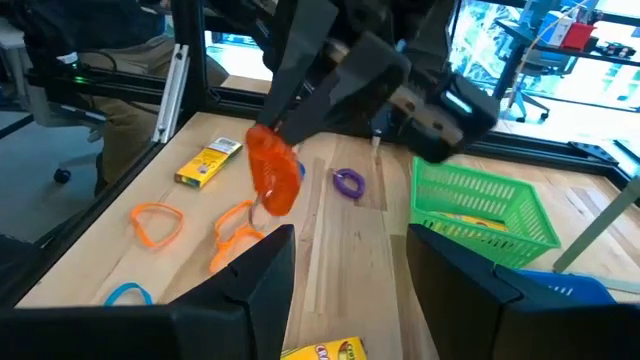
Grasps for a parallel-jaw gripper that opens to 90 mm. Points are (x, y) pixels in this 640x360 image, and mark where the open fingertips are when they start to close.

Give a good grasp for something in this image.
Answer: [[187, 154], [226, 185]]

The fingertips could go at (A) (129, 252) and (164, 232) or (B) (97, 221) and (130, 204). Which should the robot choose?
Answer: A

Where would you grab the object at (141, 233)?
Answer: [[124, 242], [157, 223]]

